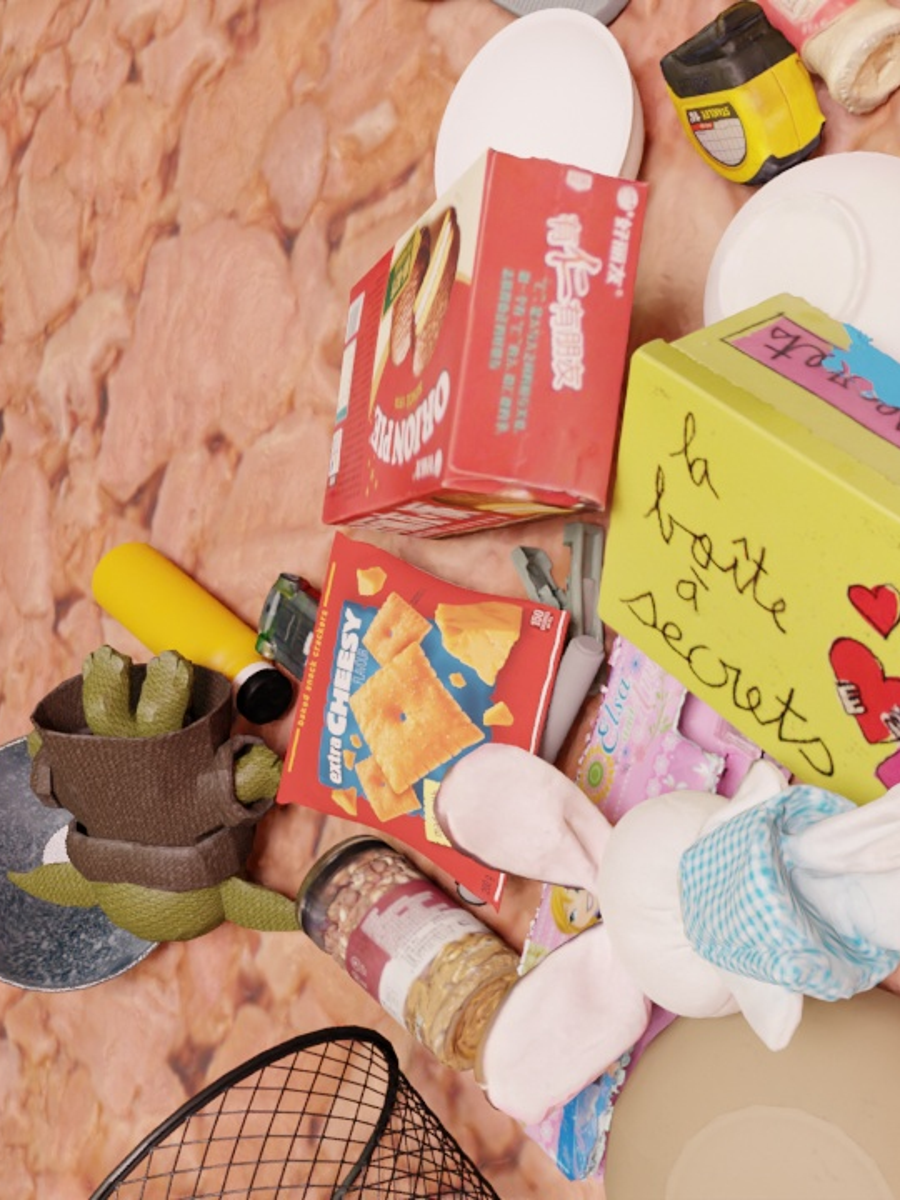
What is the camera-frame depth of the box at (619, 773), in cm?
60.4
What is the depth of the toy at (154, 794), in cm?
75.1
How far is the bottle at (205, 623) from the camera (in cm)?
80.2
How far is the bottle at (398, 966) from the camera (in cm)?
67.5
